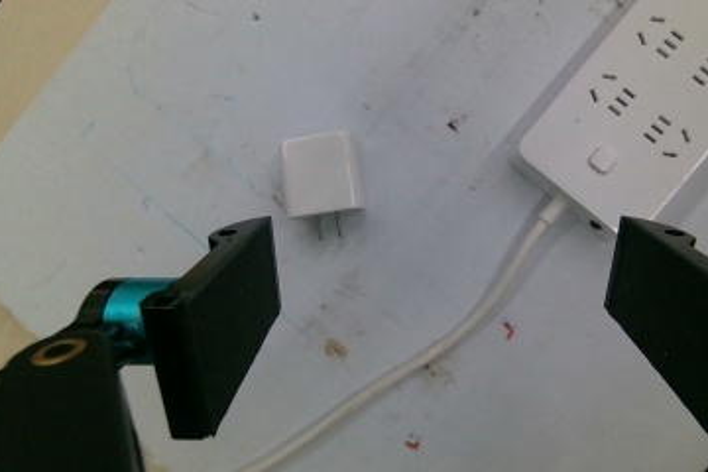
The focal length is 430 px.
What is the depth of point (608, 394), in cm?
26.2
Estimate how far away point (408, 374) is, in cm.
27.0
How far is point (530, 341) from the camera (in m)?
0.267
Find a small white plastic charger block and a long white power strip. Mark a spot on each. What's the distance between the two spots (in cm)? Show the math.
Small white plastic charger block: pixel (319, 156), depth ≈ 25.9 cm
Long white power strip: pixel (630, 130), depth ≈ 24.1 cm
Difference across the image ≈ 18.0 cm
Depth difference = 25.9 − 24.1 = 1.8 cm
Total distance = √(difference across the image² + depth difference²) = √(18.0² + 1.8²) = 18.1 cm
